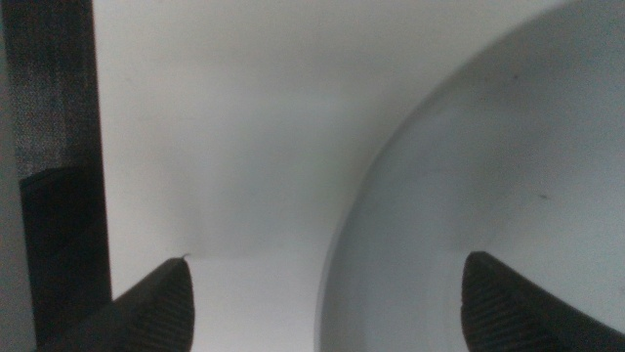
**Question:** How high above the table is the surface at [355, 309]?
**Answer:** 0.000 metres.

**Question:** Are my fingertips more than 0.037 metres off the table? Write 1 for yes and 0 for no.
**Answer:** 0.

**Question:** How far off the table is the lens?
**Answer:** 0.130 metres.

